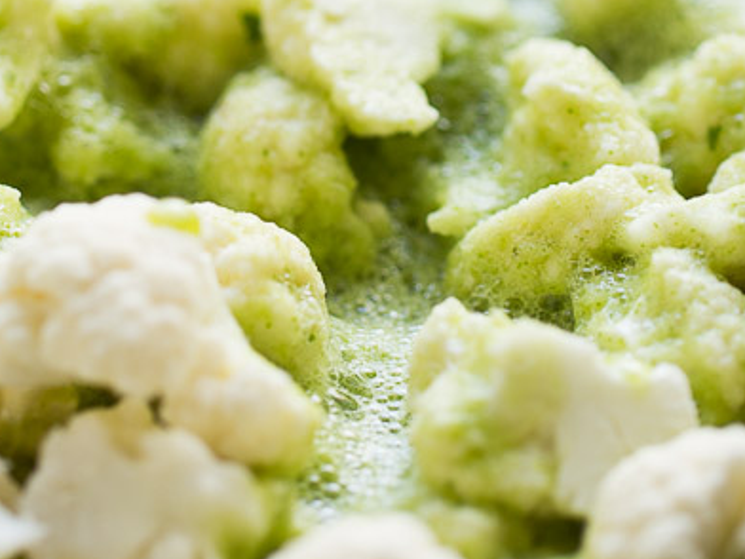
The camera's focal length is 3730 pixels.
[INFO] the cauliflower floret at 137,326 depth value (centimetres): 47.9
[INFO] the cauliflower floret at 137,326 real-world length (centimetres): 4.7
